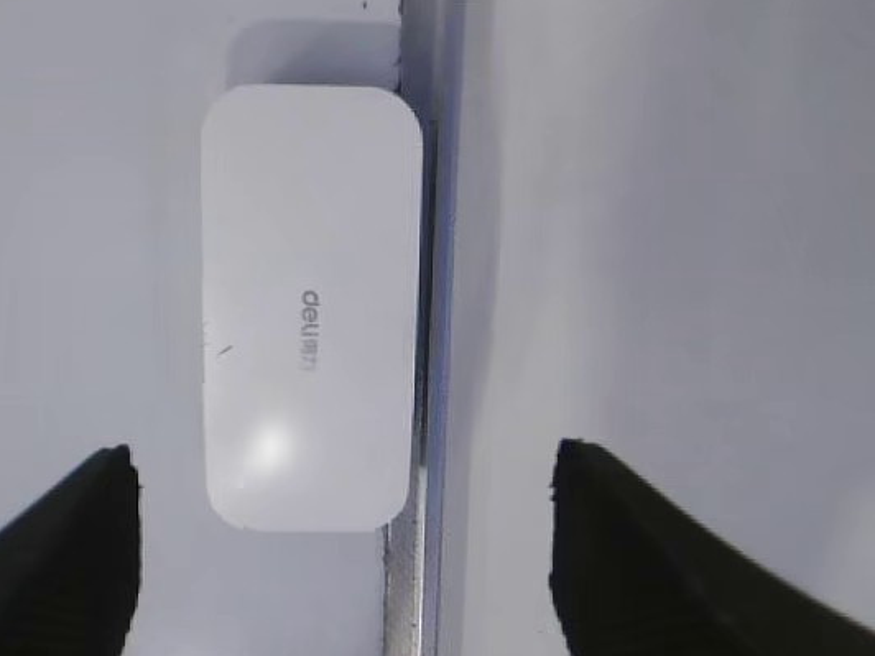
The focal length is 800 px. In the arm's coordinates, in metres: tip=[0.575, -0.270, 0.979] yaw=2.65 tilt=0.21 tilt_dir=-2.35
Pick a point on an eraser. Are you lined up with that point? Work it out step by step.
Eraser: at (308, 349)
Where the gripper would land: (313, 320)
Gap right in the picture ≈ -0.002 m
Gap up in the picture ≈ -0.009 m
Picture right, in the arm's axes = (cos(yaw), sin(yaw)) = (cos(2.65), sin(2.65)) = (-0.882, 0.472)
Picture up, in the arm's axes = (-sin(yaw), cos(yaw)) = (-0.472, -0.882)
Move = gap right × picture right + gap up × picture up = -0.002 × (-0.882, 0.472) + (-0.009) × (-0.472, -0.882) = (0.006, 0.007) m
New position = tip + move = (0.575, -0.270) + (0.006, 0.007) = (0.581, -0.263) m
Distance to move = √(0.006² + 0.007²) = 0.009 m
Lined up (within 0.02 m)? 0.009 < 0.02, so yes
